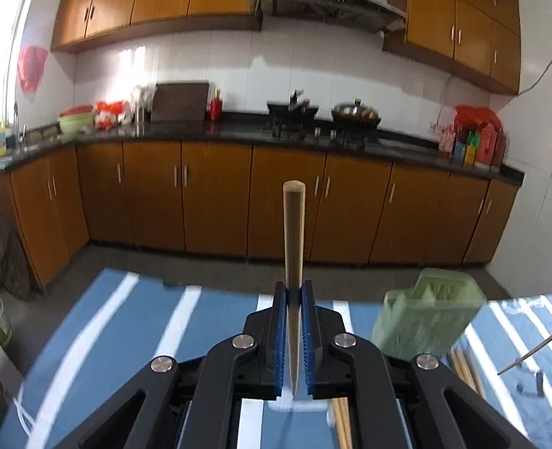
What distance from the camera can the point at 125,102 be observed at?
160.9 cm

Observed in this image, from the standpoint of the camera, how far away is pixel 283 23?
1447 mm

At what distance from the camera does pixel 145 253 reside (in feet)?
5.17

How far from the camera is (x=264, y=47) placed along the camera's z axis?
5.010 ft

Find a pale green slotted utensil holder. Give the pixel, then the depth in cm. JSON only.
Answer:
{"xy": [427, 313], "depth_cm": 26.1}

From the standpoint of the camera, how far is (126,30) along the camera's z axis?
118.1 cm

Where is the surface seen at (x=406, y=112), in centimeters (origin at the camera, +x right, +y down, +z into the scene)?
(97.4, -85.3, 169.6)

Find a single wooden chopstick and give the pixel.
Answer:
(293, 236)

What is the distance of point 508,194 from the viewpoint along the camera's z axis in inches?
53.96

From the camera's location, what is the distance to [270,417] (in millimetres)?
256

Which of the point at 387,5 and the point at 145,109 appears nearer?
the point at 387,5

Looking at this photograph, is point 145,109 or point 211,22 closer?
point 211,22

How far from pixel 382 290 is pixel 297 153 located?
3.063 ft

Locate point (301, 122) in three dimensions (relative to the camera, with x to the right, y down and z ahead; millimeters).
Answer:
(141, -598, 1463)

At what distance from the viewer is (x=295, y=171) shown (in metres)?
1.34

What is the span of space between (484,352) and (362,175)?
3.761 feet

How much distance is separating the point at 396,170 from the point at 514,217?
45.79 inches

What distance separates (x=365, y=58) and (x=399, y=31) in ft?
1.16

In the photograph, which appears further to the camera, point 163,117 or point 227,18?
point 163,117
